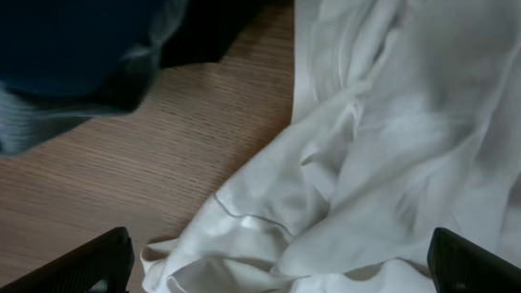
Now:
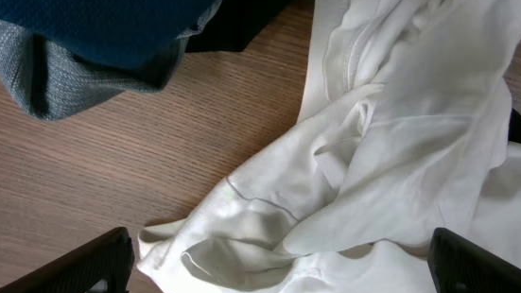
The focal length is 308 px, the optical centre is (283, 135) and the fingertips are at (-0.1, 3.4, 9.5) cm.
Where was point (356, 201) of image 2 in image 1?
[349, 218]
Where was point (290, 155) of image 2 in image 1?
[278, 166]
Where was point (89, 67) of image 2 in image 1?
[31, 98]
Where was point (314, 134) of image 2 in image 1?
[302, 142]
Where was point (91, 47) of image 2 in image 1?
[23, 80]
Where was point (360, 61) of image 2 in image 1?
[352, 55]
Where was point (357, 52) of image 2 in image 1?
[348, 45]
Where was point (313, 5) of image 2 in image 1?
out of view
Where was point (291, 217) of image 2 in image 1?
[288, 234]
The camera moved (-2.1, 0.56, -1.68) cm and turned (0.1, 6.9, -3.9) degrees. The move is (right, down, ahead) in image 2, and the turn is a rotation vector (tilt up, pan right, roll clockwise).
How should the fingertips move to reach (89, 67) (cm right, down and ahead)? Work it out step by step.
Same point in image 1: (31, 98)
Lens distortion: small
With the camera's turn undone = (31, 98) rotated by (-0.1, -6.9, 3.9) degrees = (-34, 74)
Disparity in x = -34 - 89 = -123 px
Pixels from centre = -34 - 283 = -317 px
Depth = (focal length · move right - pixels from centre · move ahead) / disparity = (308 · (-2.1) - (-317) · (-1.68)) / (-123) = (-646.8 - 532.56) / (-123) = -1179.36 / (-123) = 9.6 cm
Right of the camera = (x - centre x) · depth / focal length = (89 - 283) · 9.6 / 308 = -6.0 cm
Down from the camera = (y - centre y) · depth / focal length = (67 - 135) · 9.6 / 308 = -2.1 cm
From the fingertips = (right, down, depth) - fingertips = (-6.0, -2.1, 9.6) - (-0.1, 3.4, 9.5) = (-5.9, -5.5, 0.1) cm
Is that point where the fingertips would close? no
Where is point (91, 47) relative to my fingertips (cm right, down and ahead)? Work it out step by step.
Same point in image 1: (23, 80)
Lens distortion: small
With the camera's turn undone = (23, 80) rotated by (-0.1, -6.9, 3.9) degrees = (-43, 53)
Disparity in x = -43 - 91 = -134 px
Pixels from centre = -43 - 283 = -326 px
Depth = (focal length · move right - pixels from centre · move ahead) / disparity = (308 · (-2.1) - (-326) · (-1.68)) / (-134) = (-646.8 - 547.68) / (-134) = -1194.48 / (-134) = 8.9 cm
Right of the camera = (x - centre x) · depth / focal length = (91 - 283) · 8.9 / 308 = -5.5 cm
Down from the camera = (y - centre y) · depth / focal length = (47 - 135) · 8.9 / 308 = -2.5 cm
From the fingertips = (right, down, depth) - fingertips = (-5.5, -2.5, 8.9) - (-0.1, 3.4, 9.5) = (-5.4, -5.9, -0.6) cm
Is that point where the fingertips would close? no
